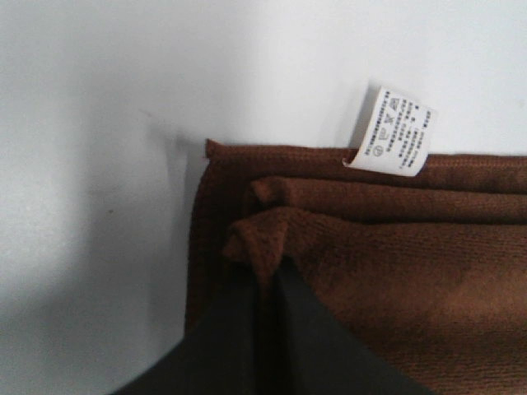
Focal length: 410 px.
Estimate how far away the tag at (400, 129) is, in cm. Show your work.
Physical size: about 2.7 cm
Edges: (383, 172), (412, 100)
Size in the image = sqrt((412 - 383)^2 + (172 - 100)^2) = 78 px
Depth = focal length * physical size / size in the image = 410 * 2.7 / 78 = 14.2 cm
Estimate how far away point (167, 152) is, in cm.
12.1
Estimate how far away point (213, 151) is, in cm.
12.3
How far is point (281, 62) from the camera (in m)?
0.132
